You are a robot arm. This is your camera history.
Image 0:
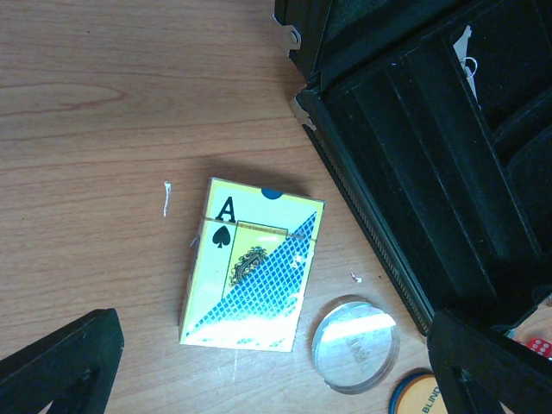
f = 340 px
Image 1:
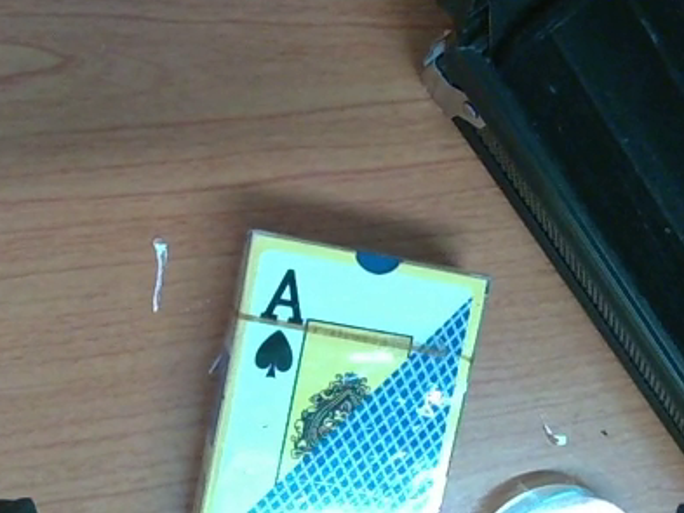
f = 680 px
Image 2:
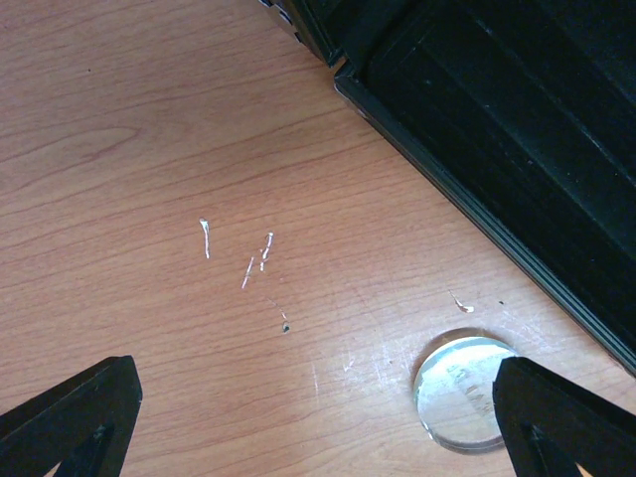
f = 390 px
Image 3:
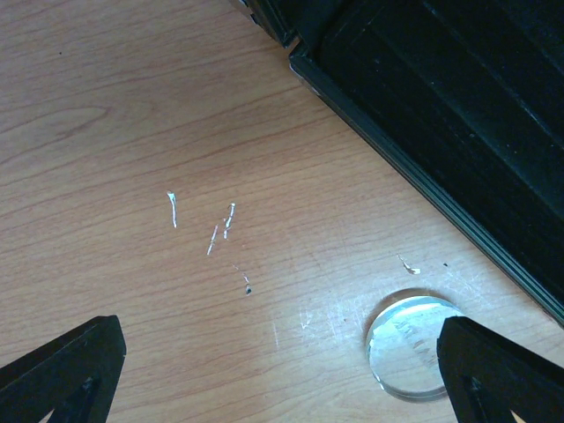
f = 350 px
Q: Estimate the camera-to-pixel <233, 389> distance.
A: Somewhere near 202 millimetres.
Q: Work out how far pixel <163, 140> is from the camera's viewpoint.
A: I'd estimate 174 millimetres.
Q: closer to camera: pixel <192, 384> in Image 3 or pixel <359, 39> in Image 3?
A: Pixel <359, 39> in Image 3, it seems.
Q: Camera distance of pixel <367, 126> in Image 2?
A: I'd say 176 millimetres.
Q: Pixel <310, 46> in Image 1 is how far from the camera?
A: I'd say 188 millimetres.
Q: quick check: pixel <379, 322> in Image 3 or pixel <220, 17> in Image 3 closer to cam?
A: Pretty sure it's pixel <220, 17> in Image 3.
